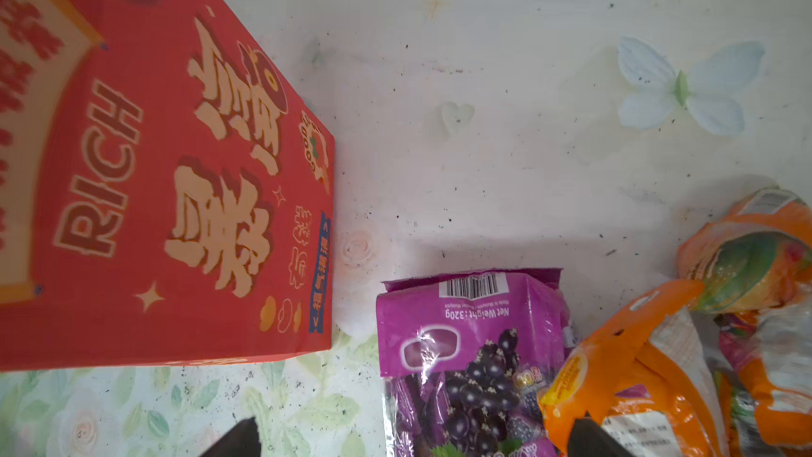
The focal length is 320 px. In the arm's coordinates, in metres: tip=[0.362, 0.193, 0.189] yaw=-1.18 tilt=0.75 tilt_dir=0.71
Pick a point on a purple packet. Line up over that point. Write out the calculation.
Purple packet: pixel (476, 372)
Where the gripper would land: (462, 383)
Offset right in the image ≈ 0.009 m
Offset up in the image ≈ 0.007 m
Image right, in the arm's axes = (cos(yaw), sin(yaw)) = (cos(-1.18), sin(-1.18)) = (0.381, -0.925)
Image up, in the arm's axes = (-sin(yaw), cos(yaw)) = (0.925, 0.381)
Move = offset right × image right + offset up × image up = 0.009 × (0.381, -0.925) + 0.007 × (0.925, 0.381) = (0.010, -0.006) m
Target = tip + move = (0.362, 0.193) + (0.010, -0.006) = (0.372, 0.187) m
Length of the move = √(0.010² + (-0.006)²) = 0.012 m
Lined up to begin with (within 0.02 m)? 0.012 < 0.02, so yes
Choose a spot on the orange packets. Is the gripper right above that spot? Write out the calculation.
Orange packets: pixel (658, 398)
Where the gripper would land: (462, 383)
Offset right in the image ≈ 0.101 m
Offset up in the image ≈ -0.002 m
Image right, in the arm's axes = (cos(yaw), sin(yaw)) = (cos(-1.18), sin(-1.18)) = (0.381, -0.925)
Image up, in the arm's axes = (-sin(yaw), cos(yaw)) = (0.925, 0.381)
Move = offset right × image right + offset up × image up = 0.101 × (0.381, -0.925) + (-0.002) × (0.925, 0.381) = (0.037, -0.094) m
Target = tip + move = (0.362, 0.193) + (0.037, -0.094) = (0.399, 0.099) m
Length of the move = √(0.037² + (-0.094)²) = 0.101 m
Lined up (within 0.02 m)? 0.101 ≥ 0.02, so no
